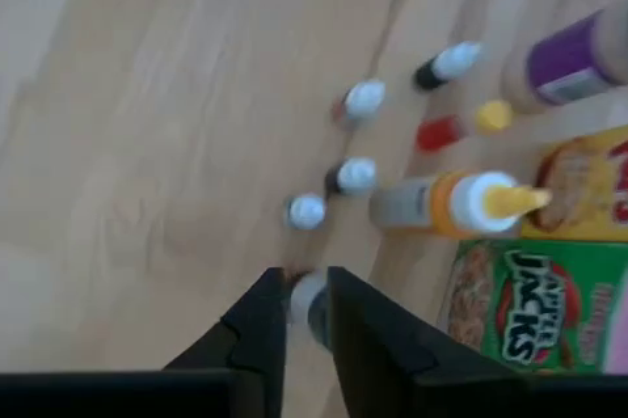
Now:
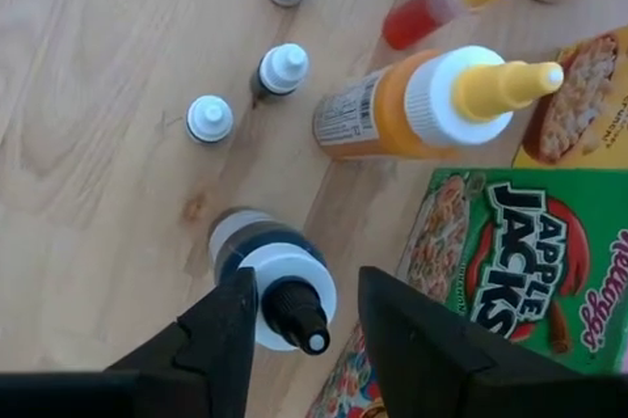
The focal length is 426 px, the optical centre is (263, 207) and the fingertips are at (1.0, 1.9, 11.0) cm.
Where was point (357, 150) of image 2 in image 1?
[408, 231]
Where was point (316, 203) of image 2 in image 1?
[375, 267]
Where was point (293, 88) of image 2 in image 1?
[361, 188]
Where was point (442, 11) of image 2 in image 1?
[461, 131]
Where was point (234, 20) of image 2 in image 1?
[312, 140]
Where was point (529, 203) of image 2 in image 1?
[535, 265]
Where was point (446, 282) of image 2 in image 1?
[481, 323]
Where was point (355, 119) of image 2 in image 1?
[410, 212]
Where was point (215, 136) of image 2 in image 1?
[312, 226]
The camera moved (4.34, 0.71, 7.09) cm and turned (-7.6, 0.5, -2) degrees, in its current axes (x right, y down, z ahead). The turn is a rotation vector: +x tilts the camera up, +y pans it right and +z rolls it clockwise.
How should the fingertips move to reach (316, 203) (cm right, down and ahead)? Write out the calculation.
In image 1: (375, 267)
Lens distortion: small
Corrected for the turn = (375, 267) rotated by (7.6, -0.5, 2) degrees = (369, 214)
Parallax in x = 369 - 316 = 53 px
Pixels from centre = 369 - 263 = 106 px
Depth = (focal length * move right - pixels from centre * move ahead) / parallax = (426 * 4.34 - 106 * 7.09) / 53 = (1848.84 - 751.54) / 53 = 1097.3 / 53 = 20.7 cm
Right of the camera = (x - centre x) * depth / focal length = (316 - 263) * 20.7 / 426 = 2.6 cm
Down from the camera = (y - centre y) * depth / focal length = (203 - 207) * 20.7 / 426 = -0.2 cm
From the fingertips = (right, down, depth) - fingertips = (2.6, -0.2, 20.7) - (1.0, 1.9, 11.0) = (1.6, -2.1, 9.7) cm
Would closing now pinch that exact spot? no
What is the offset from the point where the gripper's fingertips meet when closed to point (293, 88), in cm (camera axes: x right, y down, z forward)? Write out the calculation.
In image 1: (361, 188)
Lens distortion: small
Corrected for the turn = (361, 188) rotated by (7.6, -0.5, 2) degrees = (360, 134)
Parallax in x = 360 - 293 = 67 px
Pixels from centre = 360 - 263 = 97 px
Depth = (focal length * move right - pixels from centre * move ahead) / parallax = (426 * 4.34 - 97 * 7.09) / 67 = (1848.84 - 687.73) / 67 = 1161.11 / 67 = 17.3 cm
Right of the camera = (x - centre x) * depth / focal length = (293 - 263) * 17.3 / 426 = 1.2 cm
Down from the camera = (y - centre y) * depth / focal length = (88 - 207) * 17.3 / 426 = -4.8 cm
From the fingertips = (right, down, depth) - fingertips = (1.2, -4.8, 17.3) - (1.0, 1.9, 11.0) = (0.2, -6.7, 6.3) cm
Would closing now pinch that exact spot? no
